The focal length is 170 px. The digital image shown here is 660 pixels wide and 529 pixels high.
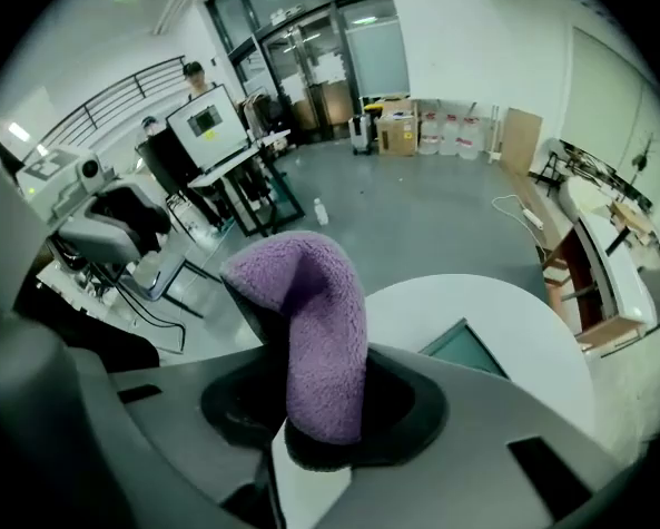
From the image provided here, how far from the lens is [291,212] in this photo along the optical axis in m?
1.63

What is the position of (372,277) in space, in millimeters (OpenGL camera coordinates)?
(264, -84, -1030)

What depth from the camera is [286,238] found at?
0.238 ft

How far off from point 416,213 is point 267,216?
1.46 meters

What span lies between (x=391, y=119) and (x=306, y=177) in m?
1.34

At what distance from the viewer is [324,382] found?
6.4 cm

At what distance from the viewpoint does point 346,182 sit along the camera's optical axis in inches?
70.34

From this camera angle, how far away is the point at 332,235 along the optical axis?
1.33 meters

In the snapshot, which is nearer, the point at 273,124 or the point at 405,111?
the point at 405,111

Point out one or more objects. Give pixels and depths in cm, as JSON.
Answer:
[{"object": "fluffy purple cloth", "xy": [309, 306], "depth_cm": 7.4}]

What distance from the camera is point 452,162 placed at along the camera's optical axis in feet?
5.27

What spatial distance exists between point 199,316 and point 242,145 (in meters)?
1.36

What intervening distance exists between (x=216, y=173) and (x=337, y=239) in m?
0.96

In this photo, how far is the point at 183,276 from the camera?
1550 mm

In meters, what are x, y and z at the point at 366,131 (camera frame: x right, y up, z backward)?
(0.515, 1.812, -1.902)

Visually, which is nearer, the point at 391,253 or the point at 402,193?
the point at 391,253

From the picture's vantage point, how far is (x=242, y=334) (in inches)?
39.18

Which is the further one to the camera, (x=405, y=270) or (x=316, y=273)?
(x=405, y=270)
